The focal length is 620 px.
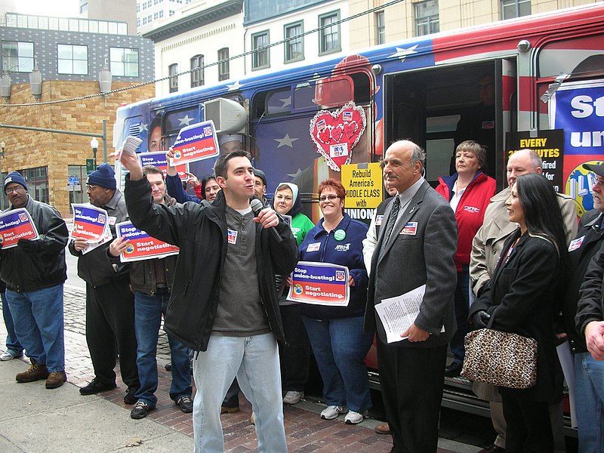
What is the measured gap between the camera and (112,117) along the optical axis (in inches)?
1613

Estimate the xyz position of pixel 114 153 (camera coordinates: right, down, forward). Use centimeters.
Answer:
(-116, -45, 381)

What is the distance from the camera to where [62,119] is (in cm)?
4041

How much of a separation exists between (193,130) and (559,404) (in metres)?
3.84

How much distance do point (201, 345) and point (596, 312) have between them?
2.22 meters

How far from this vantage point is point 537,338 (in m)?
3.72

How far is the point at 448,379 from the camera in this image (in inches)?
194

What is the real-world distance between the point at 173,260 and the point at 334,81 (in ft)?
7.17

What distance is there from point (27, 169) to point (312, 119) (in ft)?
140

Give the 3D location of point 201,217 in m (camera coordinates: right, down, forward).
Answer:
(-0.63, -0.05, 3.88)

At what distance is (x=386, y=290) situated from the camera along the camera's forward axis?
3.98 meters

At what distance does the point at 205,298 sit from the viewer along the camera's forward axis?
3750 mm

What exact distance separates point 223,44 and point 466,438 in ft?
99.8

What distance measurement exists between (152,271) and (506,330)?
9.93 feet

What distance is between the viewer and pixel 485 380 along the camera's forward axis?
3.77 meters

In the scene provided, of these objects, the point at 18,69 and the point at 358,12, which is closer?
the point at 358,12

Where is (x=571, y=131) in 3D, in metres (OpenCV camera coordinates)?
(1.86, -0.65, 4.26)

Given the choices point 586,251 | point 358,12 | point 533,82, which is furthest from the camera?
point 358,12

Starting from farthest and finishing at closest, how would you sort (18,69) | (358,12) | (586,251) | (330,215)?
(18,69) → (358,12) → (330,215) → (586,251)

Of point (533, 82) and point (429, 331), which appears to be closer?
point (429, 331)

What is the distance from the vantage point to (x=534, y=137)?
14.5 feet

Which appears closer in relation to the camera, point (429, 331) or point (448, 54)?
point (429, 331)

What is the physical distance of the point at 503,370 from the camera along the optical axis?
3676mm
